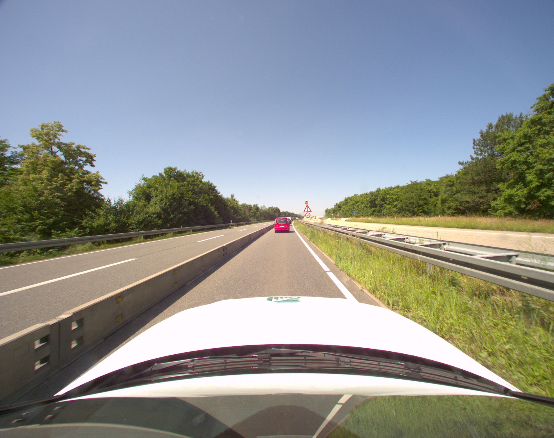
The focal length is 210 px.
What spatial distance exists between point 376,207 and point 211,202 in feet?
165

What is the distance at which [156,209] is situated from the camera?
20.0m

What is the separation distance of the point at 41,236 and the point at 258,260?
1329 centimetres

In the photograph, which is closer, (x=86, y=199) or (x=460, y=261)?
(x=460, y=261)

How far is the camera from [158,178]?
2788 centimetres

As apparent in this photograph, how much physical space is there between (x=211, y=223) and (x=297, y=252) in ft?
93.8

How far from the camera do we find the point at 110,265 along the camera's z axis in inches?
286

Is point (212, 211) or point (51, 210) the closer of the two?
point (51, 210)

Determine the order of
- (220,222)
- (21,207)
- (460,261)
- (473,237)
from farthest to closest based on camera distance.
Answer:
(220,222), (21,207), (473,237), (460,261)

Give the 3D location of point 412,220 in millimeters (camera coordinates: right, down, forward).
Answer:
(16655, 305, 26299)

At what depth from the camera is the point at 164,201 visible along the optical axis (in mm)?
22629

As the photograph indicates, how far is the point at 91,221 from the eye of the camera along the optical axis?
664 inches

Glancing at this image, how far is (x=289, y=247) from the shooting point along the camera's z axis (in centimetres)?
1108

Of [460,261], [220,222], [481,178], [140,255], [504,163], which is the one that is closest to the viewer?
[460,261]

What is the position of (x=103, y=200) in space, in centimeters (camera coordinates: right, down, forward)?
(-1331, -127, 1558)

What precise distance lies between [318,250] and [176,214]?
19.3 meters

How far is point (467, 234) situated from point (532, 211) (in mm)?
13743

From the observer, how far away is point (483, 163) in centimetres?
2631

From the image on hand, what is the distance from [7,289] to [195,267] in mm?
4156

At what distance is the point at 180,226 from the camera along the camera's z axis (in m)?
23.7

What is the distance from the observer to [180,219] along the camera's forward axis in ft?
80.9

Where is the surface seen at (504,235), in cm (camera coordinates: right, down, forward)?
(1122, 89, 1043)

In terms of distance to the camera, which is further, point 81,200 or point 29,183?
point 81,200
